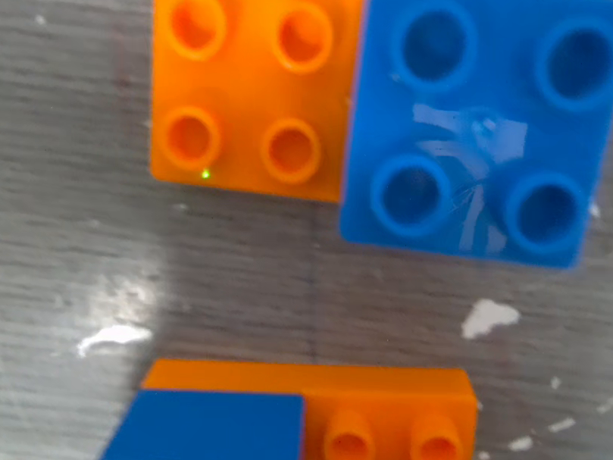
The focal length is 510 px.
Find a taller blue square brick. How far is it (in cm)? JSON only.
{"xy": [489, 79], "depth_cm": 5.9}
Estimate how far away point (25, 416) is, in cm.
10.8
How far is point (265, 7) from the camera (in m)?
0.075
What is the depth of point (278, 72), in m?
0.077
